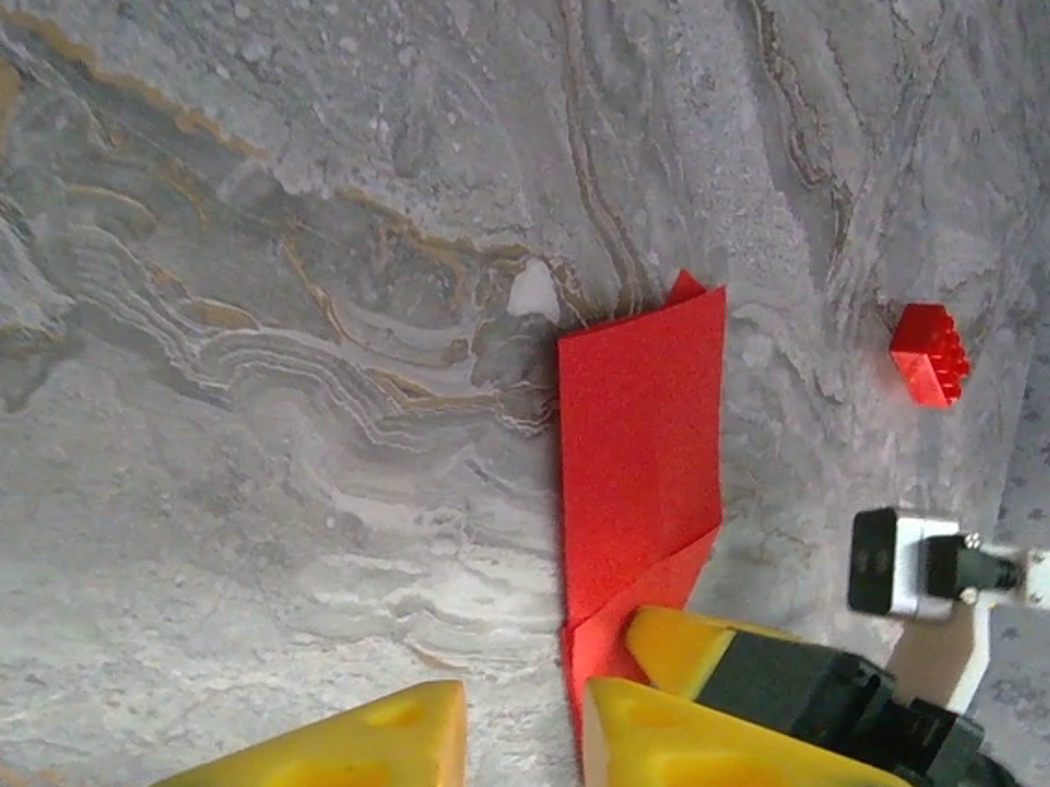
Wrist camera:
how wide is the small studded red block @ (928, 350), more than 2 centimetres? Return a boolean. True
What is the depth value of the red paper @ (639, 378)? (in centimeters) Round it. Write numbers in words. Twenty-five centimetres.
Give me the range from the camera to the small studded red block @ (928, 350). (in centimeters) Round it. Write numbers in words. Thirty-nine centimetres.
